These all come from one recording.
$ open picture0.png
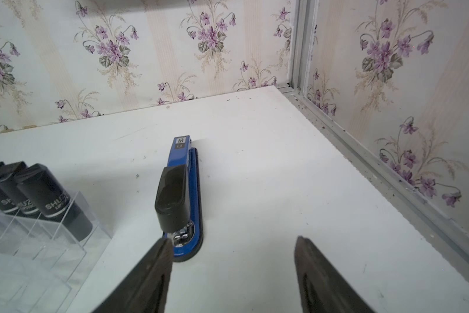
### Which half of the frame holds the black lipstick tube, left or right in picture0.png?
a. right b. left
b.

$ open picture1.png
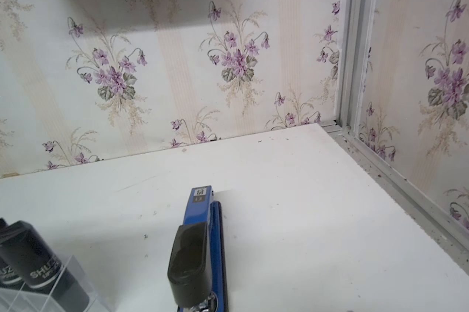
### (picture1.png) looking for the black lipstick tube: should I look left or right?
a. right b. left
b.

